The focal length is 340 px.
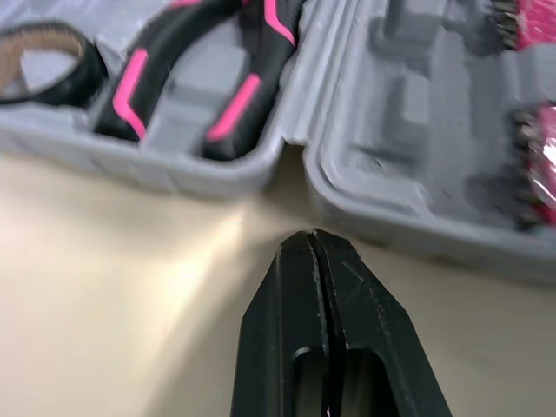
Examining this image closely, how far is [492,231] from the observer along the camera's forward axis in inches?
3.16

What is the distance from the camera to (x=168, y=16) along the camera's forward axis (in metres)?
0.12

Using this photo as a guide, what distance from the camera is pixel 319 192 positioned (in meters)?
0.09

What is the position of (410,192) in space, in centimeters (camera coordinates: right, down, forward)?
(3.3, -0.4, 8.7)

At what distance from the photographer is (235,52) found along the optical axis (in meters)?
0.12

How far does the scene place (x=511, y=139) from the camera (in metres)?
0.11

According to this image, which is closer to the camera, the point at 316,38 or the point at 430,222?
the point at 430,222

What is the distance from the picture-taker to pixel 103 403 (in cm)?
8.3

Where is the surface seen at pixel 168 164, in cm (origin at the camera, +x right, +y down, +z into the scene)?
(-3.0, -1.2, 9.2)

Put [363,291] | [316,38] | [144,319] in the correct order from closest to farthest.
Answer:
1. [363,291]
2. [144,319]
3. [316,38]

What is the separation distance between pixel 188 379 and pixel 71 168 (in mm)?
79

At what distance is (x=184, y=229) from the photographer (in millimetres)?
104

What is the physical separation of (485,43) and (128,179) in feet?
0.47

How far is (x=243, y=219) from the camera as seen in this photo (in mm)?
105

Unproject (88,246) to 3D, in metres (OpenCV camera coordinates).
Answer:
(-0.059, 0.011, 0.102)

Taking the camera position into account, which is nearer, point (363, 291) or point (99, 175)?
point (363, 291)

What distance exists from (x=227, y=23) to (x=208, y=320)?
112 millimetres

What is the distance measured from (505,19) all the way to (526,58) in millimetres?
25

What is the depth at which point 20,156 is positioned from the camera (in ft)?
0.38

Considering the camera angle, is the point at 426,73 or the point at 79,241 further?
the point at 426,73

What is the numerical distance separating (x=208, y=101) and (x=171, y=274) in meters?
0.06

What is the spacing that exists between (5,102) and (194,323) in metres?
0.10

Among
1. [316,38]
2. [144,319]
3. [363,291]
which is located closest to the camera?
[363,291]
